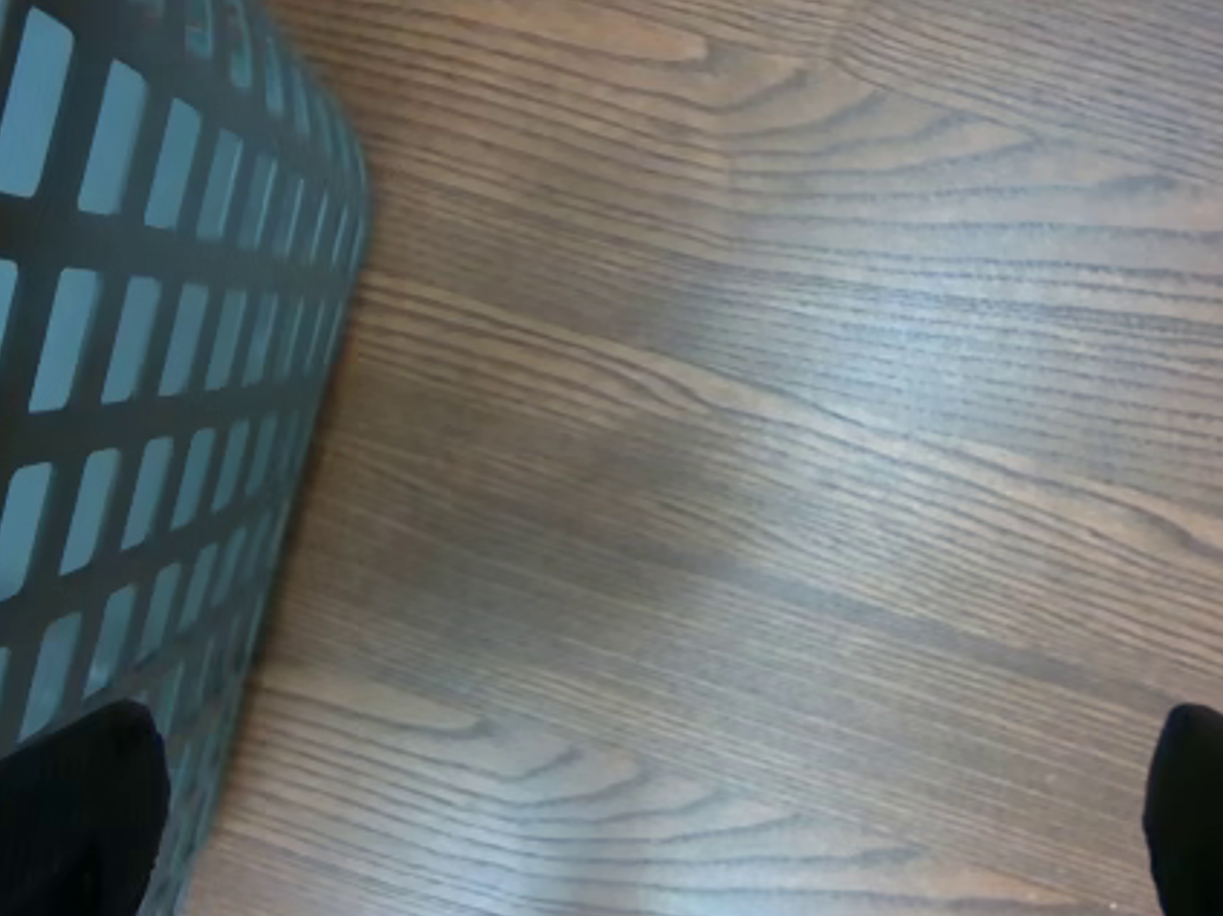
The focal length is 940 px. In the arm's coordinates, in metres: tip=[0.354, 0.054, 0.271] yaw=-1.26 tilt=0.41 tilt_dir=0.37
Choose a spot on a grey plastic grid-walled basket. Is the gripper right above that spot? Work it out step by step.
Grey plastic grid-walled basket: pixel (91, 423)
Where the gripper would land: (658, 478)
Offset right in the picture ≈ -0.108 m
Offset up in the picture ≈ 0.029 m
Picture right, in the arm's axes = (cos(yaw), sin(yaw)) = (cos(-1.26), sin(-1.26)) = (0.306, -0.952)
Picture up, in the arm's axes = (-sin(yaw), cos(yaw)) = (0.952, 0.306)
Move = offset right × picture right + offset up × picture up = -0.108 × (0.306, -0.952) + 0.029 × (0.952, 0.306) = (-0.005, 0.112) m
Target = tip + move = (0.354, 0.054) + (-0.005, 0.112) = (0.349, 0.166) m
Distance to move = √((-0.005)² + 0.112²) = 0.112 m
Lined up (within 0.02 m)? 0.112 ≥ 0.02, so no
